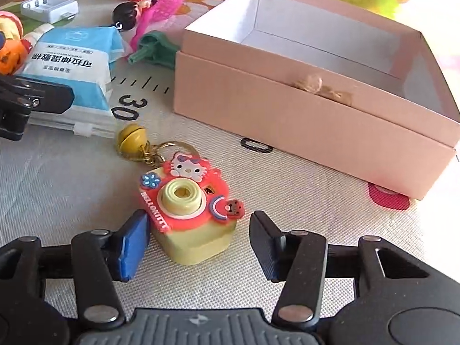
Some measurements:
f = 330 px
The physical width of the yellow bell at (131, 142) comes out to 2cm.
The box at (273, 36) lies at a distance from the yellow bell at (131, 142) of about 25cm.
